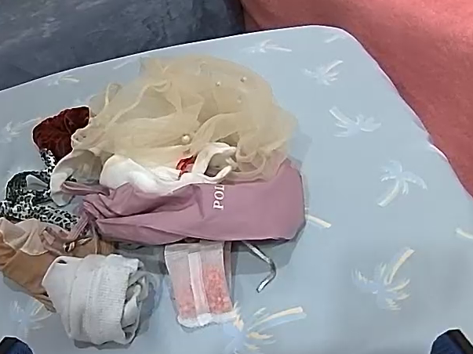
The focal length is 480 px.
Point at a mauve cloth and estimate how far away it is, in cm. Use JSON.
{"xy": [268, 207], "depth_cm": 31.7}
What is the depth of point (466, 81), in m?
0.492
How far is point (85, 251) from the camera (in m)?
0.351
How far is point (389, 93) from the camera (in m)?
0.462
